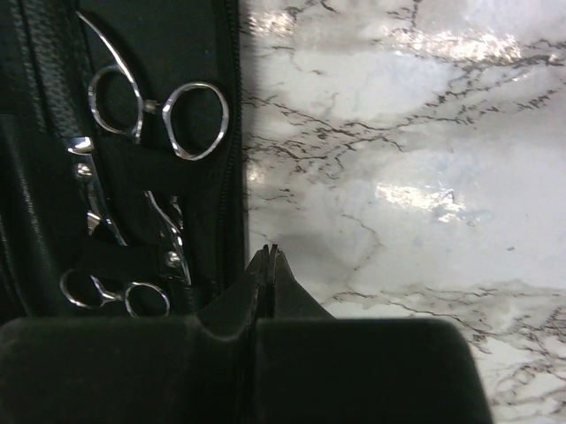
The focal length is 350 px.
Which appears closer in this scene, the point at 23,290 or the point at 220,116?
the point at 220,116

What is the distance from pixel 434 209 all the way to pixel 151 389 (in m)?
0.14

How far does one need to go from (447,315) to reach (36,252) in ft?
0.65

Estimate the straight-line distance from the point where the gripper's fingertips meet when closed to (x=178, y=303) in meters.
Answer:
0.05

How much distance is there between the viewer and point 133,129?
0.441 feet

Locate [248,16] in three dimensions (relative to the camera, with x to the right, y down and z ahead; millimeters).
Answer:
(-13, -70, 123)

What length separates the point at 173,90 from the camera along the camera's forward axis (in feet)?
0.42

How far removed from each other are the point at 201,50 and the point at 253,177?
0.05 meters

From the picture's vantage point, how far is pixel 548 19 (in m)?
0.11

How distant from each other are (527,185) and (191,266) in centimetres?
14.3

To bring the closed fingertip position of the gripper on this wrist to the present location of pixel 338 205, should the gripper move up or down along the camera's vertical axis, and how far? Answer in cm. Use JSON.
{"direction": "up", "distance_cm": 2.3}

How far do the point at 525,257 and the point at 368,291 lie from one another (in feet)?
0.22

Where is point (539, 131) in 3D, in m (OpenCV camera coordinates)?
(0.093, -0.030, 0.126)

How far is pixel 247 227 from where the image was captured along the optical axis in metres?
0.16

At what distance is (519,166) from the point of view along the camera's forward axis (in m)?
0.13

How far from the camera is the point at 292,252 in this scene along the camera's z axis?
160mm

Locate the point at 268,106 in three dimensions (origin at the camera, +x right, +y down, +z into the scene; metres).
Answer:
(-0.007, -0.042, 0.135)

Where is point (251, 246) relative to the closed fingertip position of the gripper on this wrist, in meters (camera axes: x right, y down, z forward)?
(-0.010, -0.005, 0.012)

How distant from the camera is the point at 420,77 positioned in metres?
0.12

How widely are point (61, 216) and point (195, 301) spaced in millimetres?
71

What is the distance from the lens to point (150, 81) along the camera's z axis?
130mm

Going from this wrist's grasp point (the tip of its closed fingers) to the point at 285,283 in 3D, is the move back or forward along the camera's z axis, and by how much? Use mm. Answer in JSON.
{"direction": "back", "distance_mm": 44}

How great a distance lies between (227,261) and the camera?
0.519ft

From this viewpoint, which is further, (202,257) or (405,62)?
(202,257)
